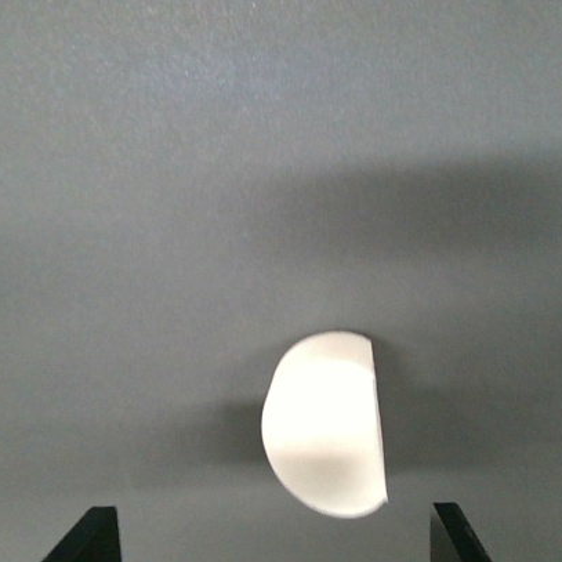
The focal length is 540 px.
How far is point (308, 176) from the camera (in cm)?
18.5
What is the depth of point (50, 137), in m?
0.185
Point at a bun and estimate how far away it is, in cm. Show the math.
Pixel: (326, 425)
Edges: (311, 336), (330, 516)
Size in the image = √((330 - 311)² + (516 - 336)²) = 181 px
True size ≈ 6.7 cm
Depth = focal length · true size / size in the image = 540 · 6.7 / 181 = 20.0 cm
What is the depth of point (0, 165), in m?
0.189
